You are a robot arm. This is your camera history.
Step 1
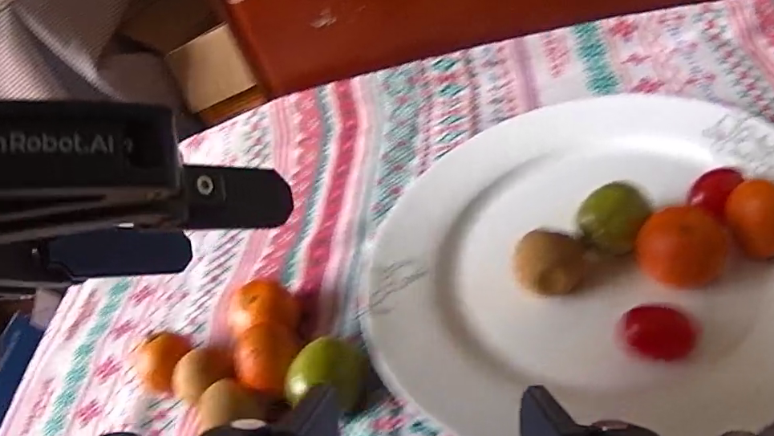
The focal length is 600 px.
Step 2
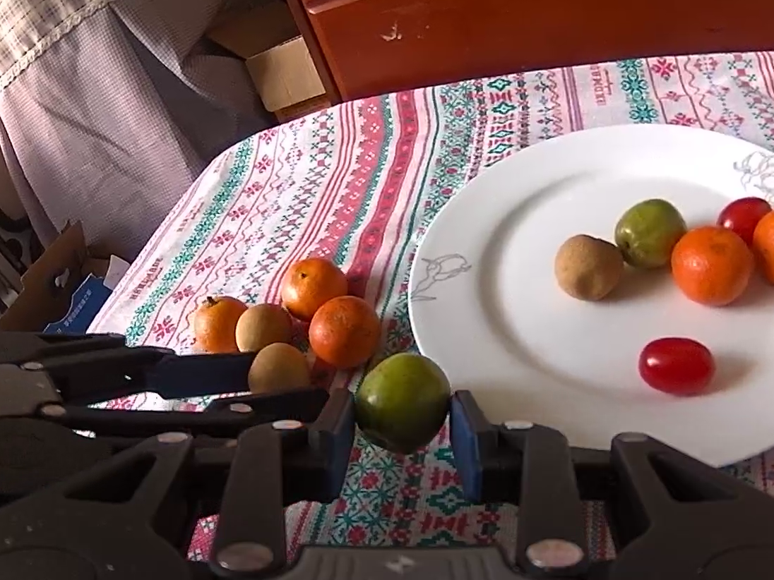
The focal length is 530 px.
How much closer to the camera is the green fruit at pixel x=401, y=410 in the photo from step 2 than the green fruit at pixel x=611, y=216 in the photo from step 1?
0.08 m.
